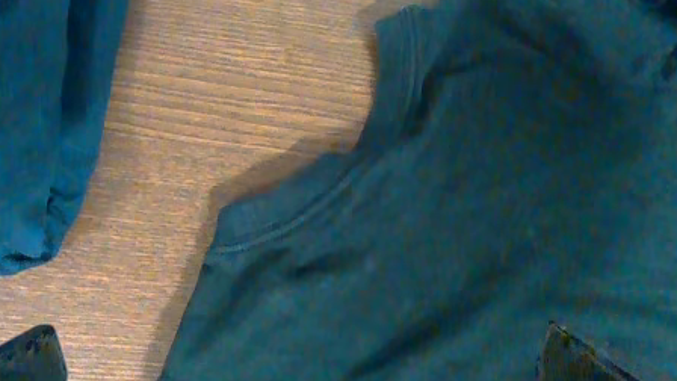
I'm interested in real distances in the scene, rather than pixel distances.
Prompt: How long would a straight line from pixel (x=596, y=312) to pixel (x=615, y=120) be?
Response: Around 11.3 centimetres

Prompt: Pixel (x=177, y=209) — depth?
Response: Around 25.1 centimetres

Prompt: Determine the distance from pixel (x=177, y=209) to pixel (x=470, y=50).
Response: Around 18.8 centimetres

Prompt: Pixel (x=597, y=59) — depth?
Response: Around 30.4 centimetres

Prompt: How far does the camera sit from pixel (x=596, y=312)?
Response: Around 28.0 centimetres

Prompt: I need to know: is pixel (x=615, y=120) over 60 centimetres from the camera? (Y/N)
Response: N

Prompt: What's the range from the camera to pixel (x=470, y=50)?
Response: Around 28.9 centimetres

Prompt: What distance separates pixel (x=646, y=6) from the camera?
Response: Around 31.5 centimetres

